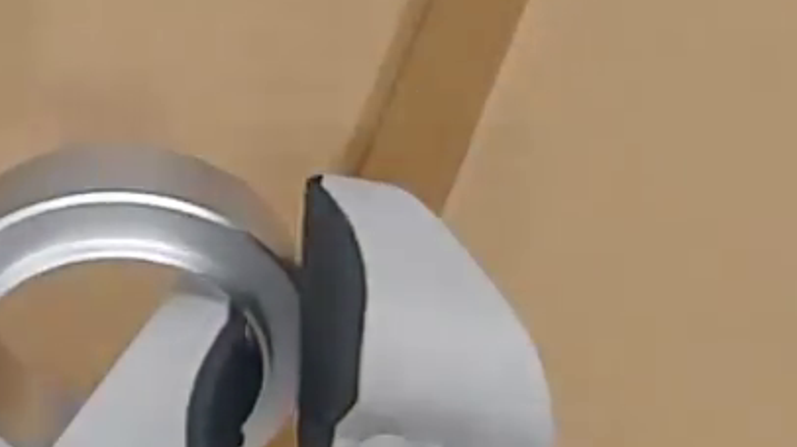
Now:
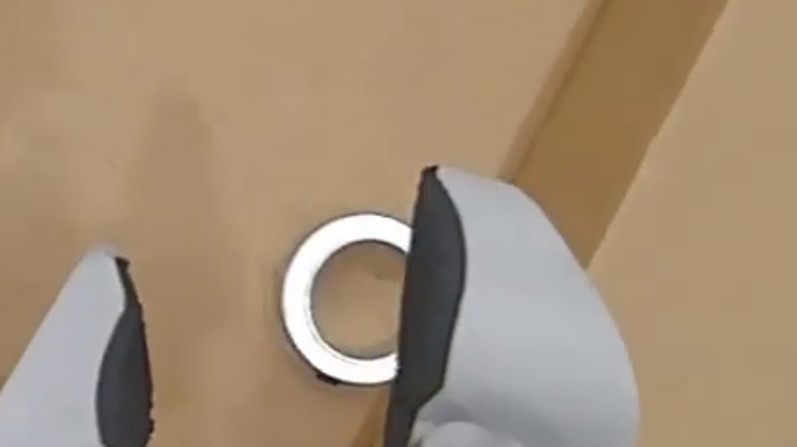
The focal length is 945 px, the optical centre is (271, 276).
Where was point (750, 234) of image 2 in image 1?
[652, 85]
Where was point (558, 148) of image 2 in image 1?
[444, 17]
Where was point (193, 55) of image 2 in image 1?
out of view
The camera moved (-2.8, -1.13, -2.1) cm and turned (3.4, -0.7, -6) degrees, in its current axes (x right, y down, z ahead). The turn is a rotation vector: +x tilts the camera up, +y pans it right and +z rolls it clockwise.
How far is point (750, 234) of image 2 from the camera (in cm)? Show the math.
In image 1: (652, 85)
Lens distortion: small
With the camera's turn undone = (652, 85) rotated by (-3.4, 0.7, 6) degrees = (677, 183)
Disparity in x = 677 - 750 = -73 px
Pixels from centre = 677 - 271 = 406 px
Depth = (focal length × move right - pixels from centre × move ahead) / disparity = (945 × (-2.8) - 406 × (-2.1)) / (-73) = (-2646 - (-852.6)) / (-73) = -1793.4 / (-73) = 24.6 cm
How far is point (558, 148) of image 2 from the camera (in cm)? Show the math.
In image 1: (444, 17)
Lens distortion: small
With the camera's turn undone = (444, 17) rotated by (-3.4, 0.7, 6) degrees = (476, 95)
Disparity in x = 476 - 558 = -82 px
Pixels from centre = 476 - 271 = 205 px
Depth = (focal length × move right - pixels from centre × move ahead) / disparity = (945 × (-2.8) - 205 × (-2.1)) / (-82) = (-2646 - (-430.5)) / (-82) = -2215.5 / (-82) = 27.0 cm
